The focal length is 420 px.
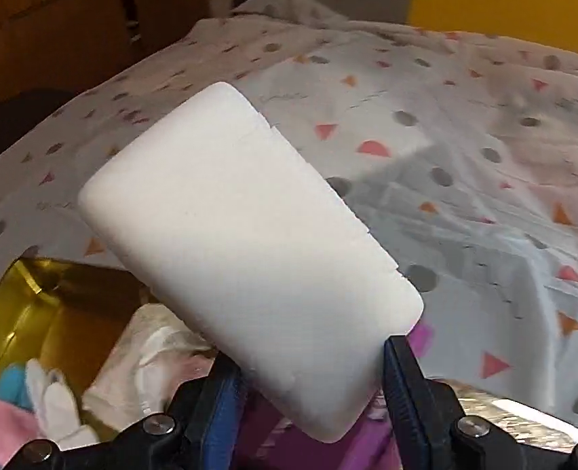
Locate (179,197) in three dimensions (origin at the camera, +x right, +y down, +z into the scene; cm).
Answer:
(-2.7, -0.9, 9.9)

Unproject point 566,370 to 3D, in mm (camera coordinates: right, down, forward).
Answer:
(232, 116, 282)

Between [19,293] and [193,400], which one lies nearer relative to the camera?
[193,400]

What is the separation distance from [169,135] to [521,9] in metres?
0.831

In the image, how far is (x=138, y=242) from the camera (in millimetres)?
94

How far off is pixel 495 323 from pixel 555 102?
457 mm

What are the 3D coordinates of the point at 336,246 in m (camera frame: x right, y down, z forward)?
(0.013, 0.003, 0.111)

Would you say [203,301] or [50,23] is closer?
[203,301]

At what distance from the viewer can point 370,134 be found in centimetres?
50.1

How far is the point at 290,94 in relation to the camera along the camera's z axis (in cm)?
54.9

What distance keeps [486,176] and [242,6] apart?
830mm

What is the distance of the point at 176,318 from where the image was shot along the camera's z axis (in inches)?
12.22

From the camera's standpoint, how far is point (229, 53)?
0.759 metres

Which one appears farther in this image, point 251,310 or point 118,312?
point 118,312

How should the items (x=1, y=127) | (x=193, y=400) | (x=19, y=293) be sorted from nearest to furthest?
1. (x=193, y=400)
2. (x=19, y=293)
3. (x=1, y=127)

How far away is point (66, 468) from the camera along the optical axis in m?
0.067

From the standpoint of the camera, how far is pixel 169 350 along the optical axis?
0.954 ft

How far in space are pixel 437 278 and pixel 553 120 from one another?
0.389 metres

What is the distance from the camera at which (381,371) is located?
114 mm

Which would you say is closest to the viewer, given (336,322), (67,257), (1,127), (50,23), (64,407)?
(336,322)

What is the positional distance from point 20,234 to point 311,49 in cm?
55.8

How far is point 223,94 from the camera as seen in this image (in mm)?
109

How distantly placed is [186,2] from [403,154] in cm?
121.8
